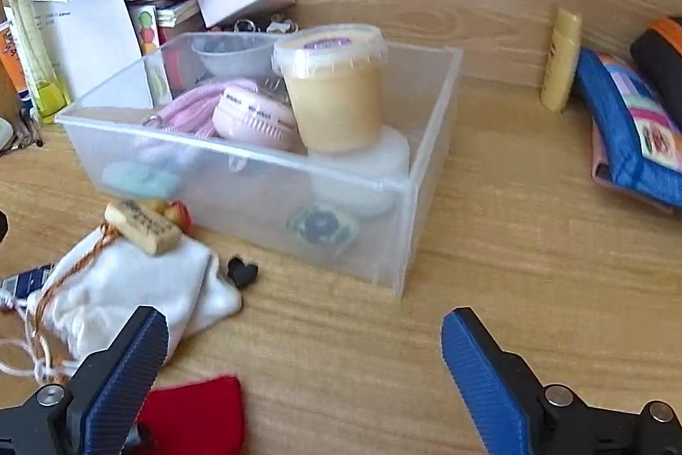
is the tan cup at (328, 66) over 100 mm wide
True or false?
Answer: false
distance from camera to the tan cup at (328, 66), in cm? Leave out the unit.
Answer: 20.0
